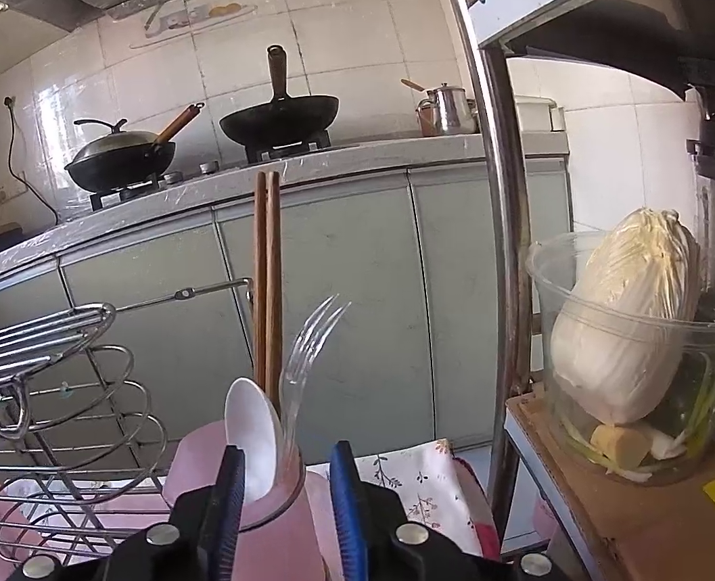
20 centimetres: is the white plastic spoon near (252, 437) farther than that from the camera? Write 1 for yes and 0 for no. 0
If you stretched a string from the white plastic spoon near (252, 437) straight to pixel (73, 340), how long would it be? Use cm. 8.3
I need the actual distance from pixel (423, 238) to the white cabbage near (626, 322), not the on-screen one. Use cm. 62.8
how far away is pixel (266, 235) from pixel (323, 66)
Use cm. 132.4
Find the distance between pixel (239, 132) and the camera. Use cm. 100.2
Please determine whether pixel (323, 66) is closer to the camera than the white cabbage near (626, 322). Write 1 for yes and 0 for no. 0
